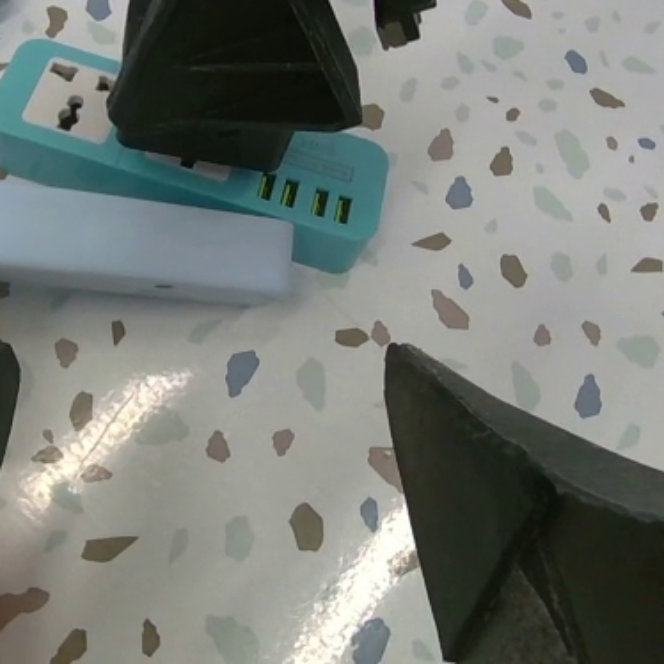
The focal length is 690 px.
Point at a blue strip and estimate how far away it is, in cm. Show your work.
Position in the image: (13, 231)
Edge pixels: (7, 281), (18, 182)
Span in the image = √((18 - 7)² + (281 - 182)²) = 100 px
Physical span ≈ 3.2 cm
Distance = focal length · physical span / span in the image = 690 · 3.2 / 100 = 22.1 cm
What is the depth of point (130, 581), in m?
0.228
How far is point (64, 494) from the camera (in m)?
0.237
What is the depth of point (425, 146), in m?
0.329
